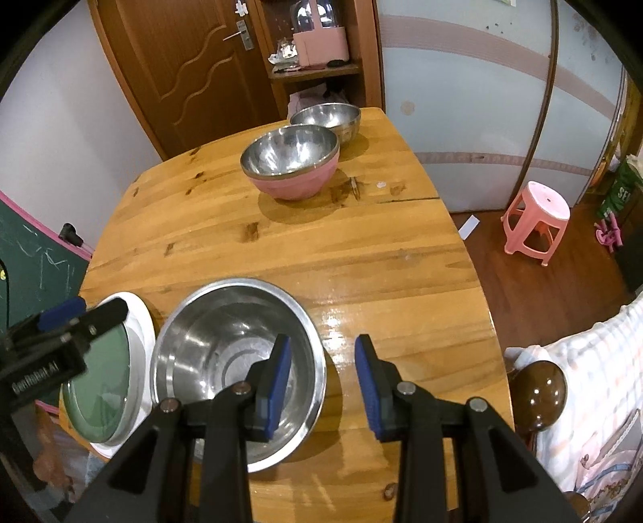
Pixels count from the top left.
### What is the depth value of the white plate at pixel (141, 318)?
23.1 cm from the camera.

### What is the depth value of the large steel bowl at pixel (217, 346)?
20.9 cm from the camera.

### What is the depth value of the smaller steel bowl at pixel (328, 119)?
34.9 cm from the camera.

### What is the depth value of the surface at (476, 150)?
76.4 cm from the camera.

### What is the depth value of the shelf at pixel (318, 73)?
57.2 cm from the camera.

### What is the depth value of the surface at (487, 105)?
57.8 cm from the camera.

